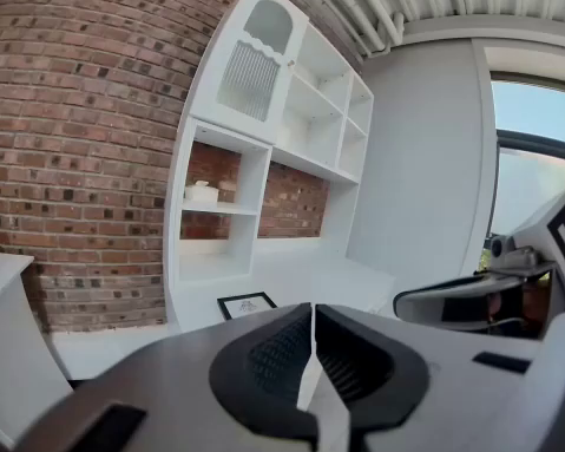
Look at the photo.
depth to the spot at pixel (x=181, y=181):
47.2 centimetres
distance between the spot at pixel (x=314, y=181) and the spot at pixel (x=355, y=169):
31.9 centimetres
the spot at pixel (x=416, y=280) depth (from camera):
99.0 centimetres
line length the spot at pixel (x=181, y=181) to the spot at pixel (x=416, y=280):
140.3 centimetres
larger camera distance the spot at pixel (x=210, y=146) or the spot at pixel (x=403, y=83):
the spot at pixel (x=403, y=83)
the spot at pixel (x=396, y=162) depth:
109.2 centimetres
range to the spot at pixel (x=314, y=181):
127.4 centimetres
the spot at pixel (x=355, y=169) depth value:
108.0 centimetres
